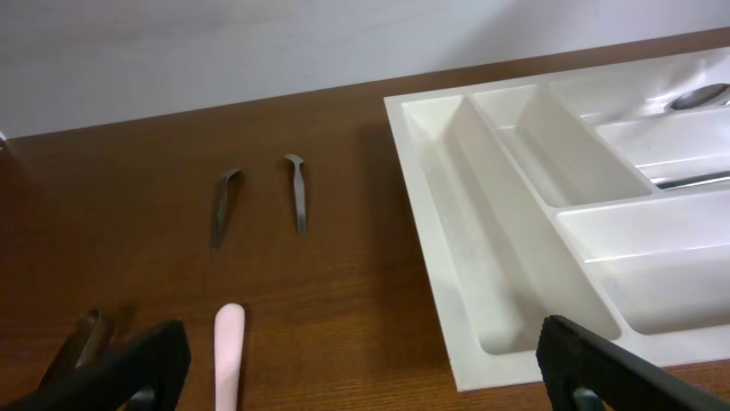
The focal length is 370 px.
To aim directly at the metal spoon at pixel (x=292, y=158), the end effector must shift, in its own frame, down.
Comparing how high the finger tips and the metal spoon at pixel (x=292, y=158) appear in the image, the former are lower.
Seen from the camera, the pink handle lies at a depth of 0.27m.
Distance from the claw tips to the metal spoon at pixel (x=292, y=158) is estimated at 0.36m.
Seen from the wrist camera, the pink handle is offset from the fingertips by 0.10m to the left.
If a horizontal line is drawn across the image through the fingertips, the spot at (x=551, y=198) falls above it.
